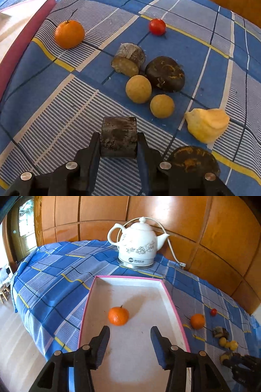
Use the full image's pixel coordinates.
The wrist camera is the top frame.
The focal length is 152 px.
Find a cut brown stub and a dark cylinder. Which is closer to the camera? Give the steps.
Cut brown stub: at (129, 59), depth ≈ 14.8 cm
Dark cylinder: at (118, 137), depth ≈ 10.7 cm
Compare the depths: 10.7 < 14.8
Answer: dark cylinder
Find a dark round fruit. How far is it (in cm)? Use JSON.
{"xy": [165, 74], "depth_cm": 14.5}
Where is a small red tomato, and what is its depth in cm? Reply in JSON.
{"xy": [157, 26], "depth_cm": 19.5}
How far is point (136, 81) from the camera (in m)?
0.14
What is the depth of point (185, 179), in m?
0.06
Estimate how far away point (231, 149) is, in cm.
12.3
